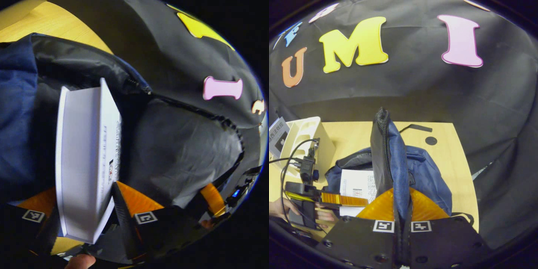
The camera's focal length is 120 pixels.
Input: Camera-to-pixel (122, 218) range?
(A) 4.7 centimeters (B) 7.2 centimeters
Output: (B) 7.2 centimeters
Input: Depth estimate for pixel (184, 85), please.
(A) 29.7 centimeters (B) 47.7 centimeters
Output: (B) 47.7 centimeters
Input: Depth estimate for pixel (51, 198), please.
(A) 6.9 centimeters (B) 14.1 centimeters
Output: (A) 6.9 centimeters
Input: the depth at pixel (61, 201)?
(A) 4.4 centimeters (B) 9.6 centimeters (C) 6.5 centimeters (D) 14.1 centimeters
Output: (C) 6.5 centimeters
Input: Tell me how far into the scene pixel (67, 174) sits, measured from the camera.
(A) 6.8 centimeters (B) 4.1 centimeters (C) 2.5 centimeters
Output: (A) 6.8 centimeters
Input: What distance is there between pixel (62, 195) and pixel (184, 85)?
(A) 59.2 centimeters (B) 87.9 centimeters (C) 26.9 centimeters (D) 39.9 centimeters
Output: (A) 59.2 centimeters
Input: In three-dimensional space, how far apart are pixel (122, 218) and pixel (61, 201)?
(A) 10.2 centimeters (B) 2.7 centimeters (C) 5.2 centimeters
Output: (C) 5.2 centimeters
